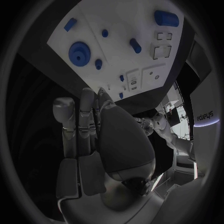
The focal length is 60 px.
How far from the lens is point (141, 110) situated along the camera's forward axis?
2.040 feet

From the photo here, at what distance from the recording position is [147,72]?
0.208m

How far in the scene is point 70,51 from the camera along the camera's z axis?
0.366ft

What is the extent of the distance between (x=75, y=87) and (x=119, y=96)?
0.716 feet

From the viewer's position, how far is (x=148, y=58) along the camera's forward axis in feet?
0.539

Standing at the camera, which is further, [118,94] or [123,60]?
[118,94]

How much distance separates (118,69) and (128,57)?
2.04 inches

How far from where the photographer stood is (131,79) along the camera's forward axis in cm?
24.0

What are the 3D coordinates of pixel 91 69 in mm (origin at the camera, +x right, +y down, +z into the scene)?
(-63, -113, 187)

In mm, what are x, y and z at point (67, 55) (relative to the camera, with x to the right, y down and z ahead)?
(-121, -127, 126)

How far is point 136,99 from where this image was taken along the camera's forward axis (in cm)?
41.1

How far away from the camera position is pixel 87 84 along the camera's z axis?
23.9 cm

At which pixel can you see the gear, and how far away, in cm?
[79,52], 11.8 cm

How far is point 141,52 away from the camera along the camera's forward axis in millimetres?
148

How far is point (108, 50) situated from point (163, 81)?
0.319 m

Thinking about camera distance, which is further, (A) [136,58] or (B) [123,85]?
(B) [123,85]

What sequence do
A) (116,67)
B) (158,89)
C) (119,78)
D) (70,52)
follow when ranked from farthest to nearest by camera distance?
(158,89) → (119,78) → (116,67) → (70,52)

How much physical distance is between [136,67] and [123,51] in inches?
3.29
